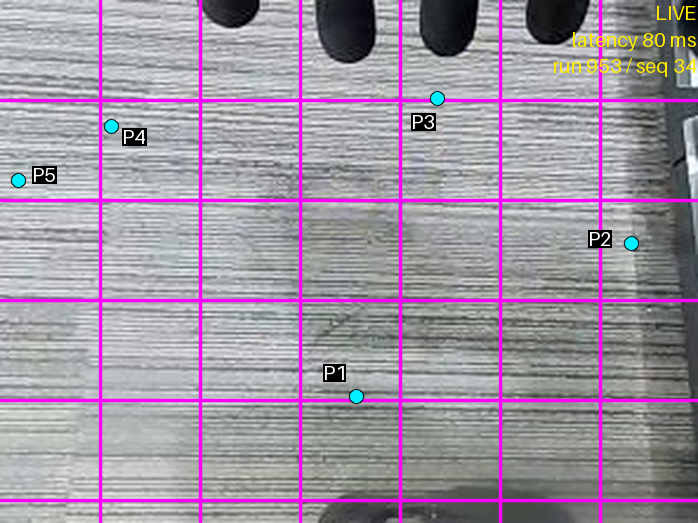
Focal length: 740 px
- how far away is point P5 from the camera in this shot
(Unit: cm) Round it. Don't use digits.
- Sixty centimetres
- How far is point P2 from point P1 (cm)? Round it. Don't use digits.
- Twenty-four centimetres
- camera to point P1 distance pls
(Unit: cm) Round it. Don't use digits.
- Fifty-six centimetres
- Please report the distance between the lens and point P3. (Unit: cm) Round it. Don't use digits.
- Fifty-nine centimetres
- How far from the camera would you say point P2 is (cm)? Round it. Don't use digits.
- Fifty-six centimetres
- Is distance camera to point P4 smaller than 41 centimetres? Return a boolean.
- False
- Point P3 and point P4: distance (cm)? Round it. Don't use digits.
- Twenty-six centimetres
